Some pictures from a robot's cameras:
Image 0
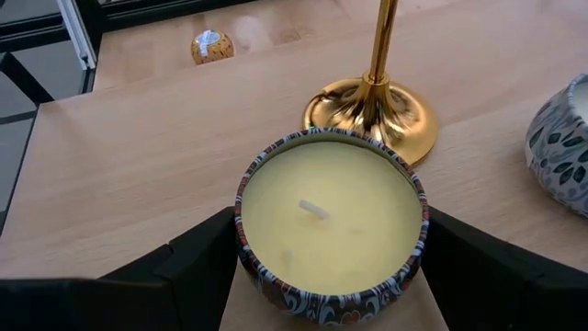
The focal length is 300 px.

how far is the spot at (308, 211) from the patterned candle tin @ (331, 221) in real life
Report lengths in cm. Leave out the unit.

0.8

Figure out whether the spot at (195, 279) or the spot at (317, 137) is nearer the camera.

spot at (195, 279)

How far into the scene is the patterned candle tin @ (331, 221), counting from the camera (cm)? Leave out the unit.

9.6

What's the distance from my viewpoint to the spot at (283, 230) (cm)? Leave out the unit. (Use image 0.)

9.4

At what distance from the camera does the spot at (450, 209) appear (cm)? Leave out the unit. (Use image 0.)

12.9

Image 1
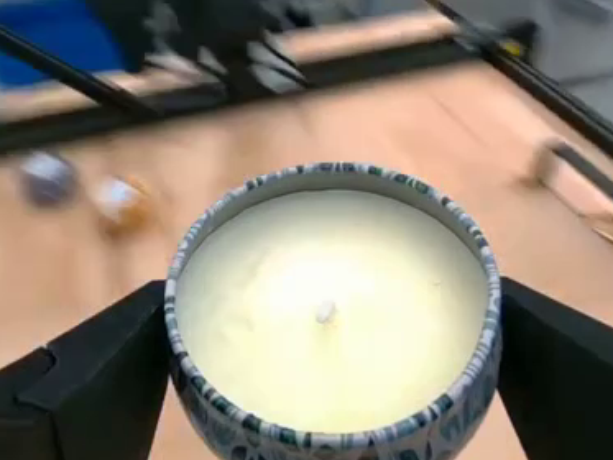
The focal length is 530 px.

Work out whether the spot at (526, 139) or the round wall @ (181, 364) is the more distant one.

spot at (526, 139)

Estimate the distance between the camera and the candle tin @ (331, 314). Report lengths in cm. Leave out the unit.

9.9

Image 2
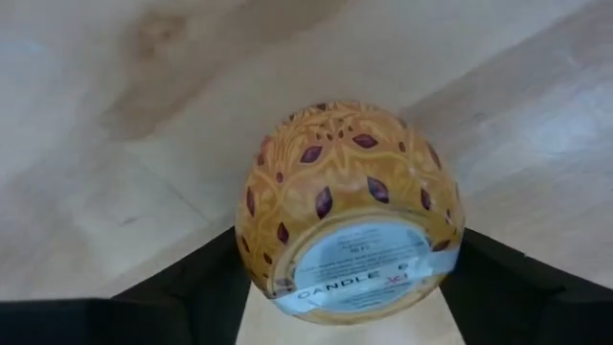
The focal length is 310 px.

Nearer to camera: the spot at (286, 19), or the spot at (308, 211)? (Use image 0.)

spot at (308, 211)

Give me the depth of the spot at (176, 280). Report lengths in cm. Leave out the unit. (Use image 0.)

6.0

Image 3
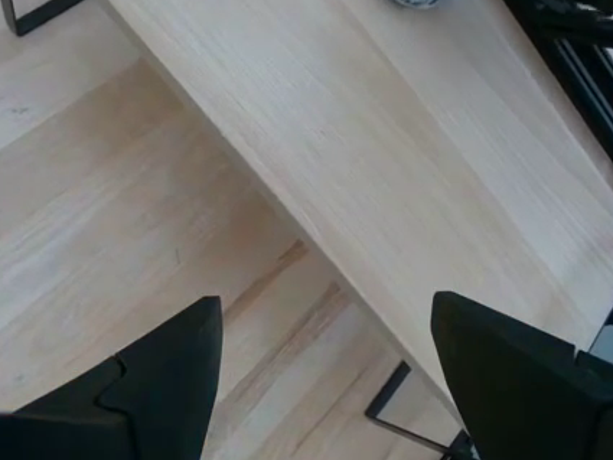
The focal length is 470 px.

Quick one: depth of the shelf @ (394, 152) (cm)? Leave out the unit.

26.6

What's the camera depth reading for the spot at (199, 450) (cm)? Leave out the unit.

8.9

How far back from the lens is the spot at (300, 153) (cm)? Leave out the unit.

23.9

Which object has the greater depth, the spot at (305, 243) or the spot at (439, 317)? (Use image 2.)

spot at (439, 317)

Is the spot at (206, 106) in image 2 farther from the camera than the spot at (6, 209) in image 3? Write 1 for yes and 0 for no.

0

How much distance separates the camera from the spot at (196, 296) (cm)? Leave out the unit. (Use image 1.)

10.0

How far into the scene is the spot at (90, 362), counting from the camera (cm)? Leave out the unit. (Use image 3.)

30.6

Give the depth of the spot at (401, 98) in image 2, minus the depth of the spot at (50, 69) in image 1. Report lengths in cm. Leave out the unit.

-52.2

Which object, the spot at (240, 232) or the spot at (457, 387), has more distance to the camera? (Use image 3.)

spot at (240, 232)

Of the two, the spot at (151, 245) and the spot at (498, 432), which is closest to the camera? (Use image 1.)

spot at (498, 432)

